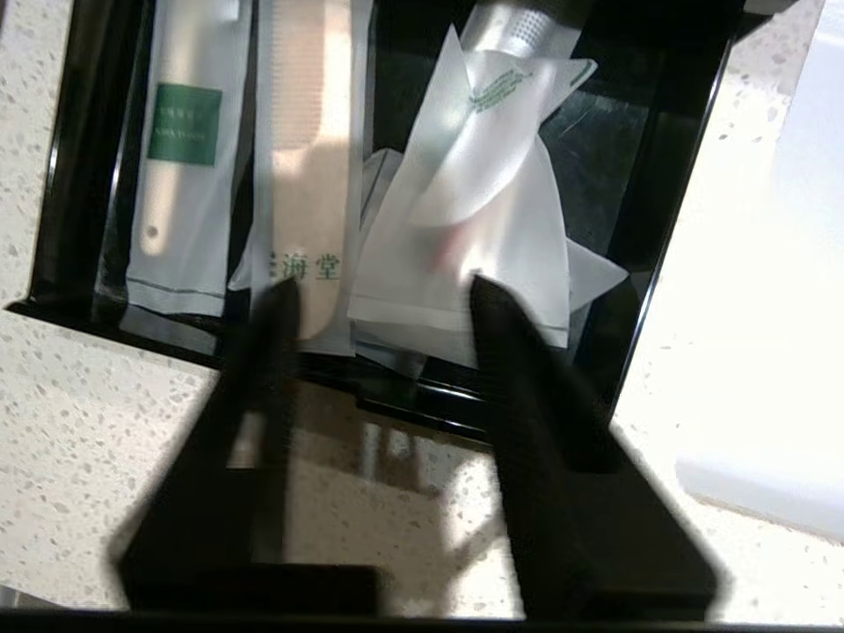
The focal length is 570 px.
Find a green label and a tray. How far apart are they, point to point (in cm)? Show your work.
Green label: pixel (184, 126), depth ≈ 21.3 cm
Tray: pixel (76, 176), depth ≈ 21.6 cm
Offset in the image plane ≈ 4.6 cm
Depth offset = 21.6 − 21.3 = 0.3 cm
Straight-line distance = √(offset in the image plane² + depth offset²) = √(4.6² + 0.3²) = 4.6 cm
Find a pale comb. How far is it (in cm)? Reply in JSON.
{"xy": [307, 176], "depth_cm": 19.9}
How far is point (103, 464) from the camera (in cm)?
25.2
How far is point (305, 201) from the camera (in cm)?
20.0
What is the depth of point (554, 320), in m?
0.181
